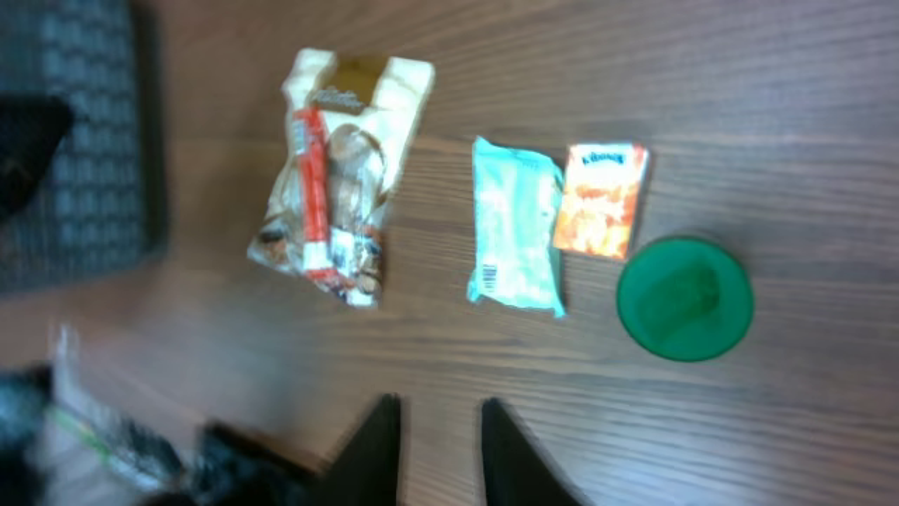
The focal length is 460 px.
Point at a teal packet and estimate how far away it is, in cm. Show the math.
Location: (516, 276)
Edges: (515, 306), (522, 150)
Apparent span = √((522 − 515)² + (306 − 150)²) = 156 px
True span ≈ 11.9 cm
Depth = focal length × true span ÷ apparent span = 460 × 11.9 ÷ 156 = 35.1 cm
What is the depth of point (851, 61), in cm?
25.6
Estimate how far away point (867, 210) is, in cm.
25.8
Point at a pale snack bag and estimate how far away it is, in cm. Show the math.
Location: (607, 166)
Edges: (590, 254), (610, 143)
Apparent span = √((610 − 590)² + (254 − 143)²) = 113 px
True span ≈ 7.5 cm
Depth = focal length × true span ÷ apparent span = 460 × 7.5 ÷ 113 = 30.5 cm
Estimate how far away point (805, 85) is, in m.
0.267
